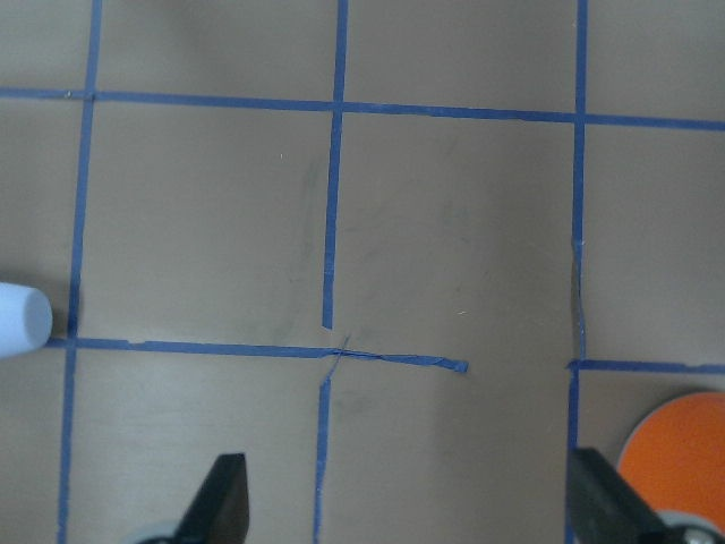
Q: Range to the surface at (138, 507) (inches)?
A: 19.5 inches.
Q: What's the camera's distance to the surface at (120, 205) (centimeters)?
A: 50.8 centimeters.
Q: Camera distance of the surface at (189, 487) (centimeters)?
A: 49.6 centimeters.
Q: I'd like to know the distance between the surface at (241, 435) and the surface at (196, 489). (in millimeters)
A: 65 millimeters.
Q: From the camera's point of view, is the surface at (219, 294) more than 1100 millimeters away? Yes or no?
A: No.
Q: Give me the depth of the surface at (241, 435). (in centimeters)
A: 49.8 centimeters.
